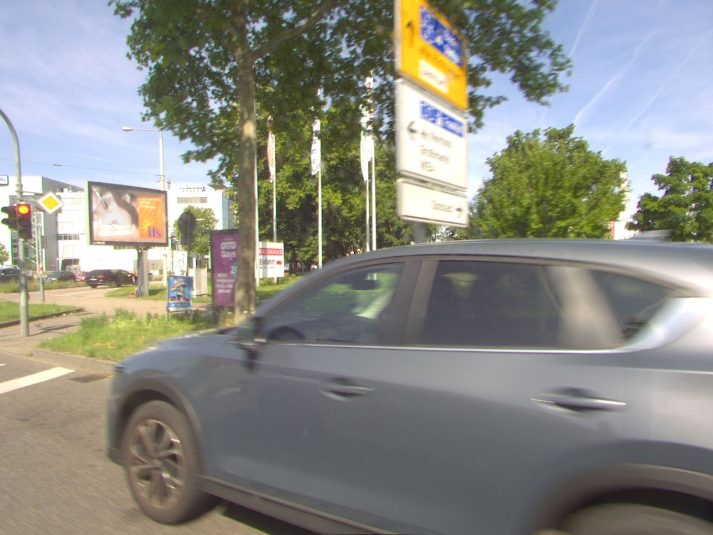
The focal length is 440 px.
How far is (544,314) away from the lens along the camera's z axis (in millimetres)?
1758

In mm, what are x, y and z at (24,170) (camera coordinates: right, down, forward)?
(-8021, -2256, 10885)

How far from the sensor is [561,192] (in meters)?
11.3

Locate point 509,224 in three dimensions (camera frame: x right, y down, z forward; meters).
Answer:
(4.21, -1.15, 11.93)

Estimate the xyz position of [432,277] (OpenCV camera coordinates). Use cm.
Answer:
(37, 5, 208)

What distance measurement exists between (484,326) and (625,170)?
1933 cm

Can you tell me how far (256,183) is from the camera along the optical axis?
8.12 m

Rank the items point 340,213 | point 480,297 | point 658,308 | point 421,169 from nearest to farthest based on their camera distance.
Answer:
point 658,308 < point 480,297 < point 421,169 < point 340,213

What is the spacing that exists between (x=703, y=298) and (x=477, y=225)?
40.3 feet

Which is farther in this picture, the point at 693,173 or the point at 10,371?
the point at 693,173

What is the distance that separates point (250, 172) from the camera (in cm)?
805

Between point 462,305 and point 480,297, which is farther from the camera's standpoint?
point 480,297

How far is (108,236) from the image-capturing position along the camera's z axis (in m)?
21.2

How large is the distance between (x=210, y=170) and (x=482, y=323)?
285 inches

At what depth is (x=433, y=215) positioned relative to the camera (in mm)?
6237

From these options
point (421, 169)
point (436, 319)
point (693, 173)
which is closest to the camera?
point (436, 319)

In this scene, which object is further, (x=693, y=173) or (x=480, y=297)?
(x=693, y=173)

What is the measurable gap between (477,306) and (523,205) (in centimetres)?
951

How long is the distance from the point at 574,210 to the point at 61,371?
1167 centimetres

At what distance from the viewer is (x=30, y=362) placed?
7.98 meters

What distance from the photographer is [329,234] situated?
1822 inches

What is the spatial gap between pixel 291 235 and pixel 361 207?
38.5 feet

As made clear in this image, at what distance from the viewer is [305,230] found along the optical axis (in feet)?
165
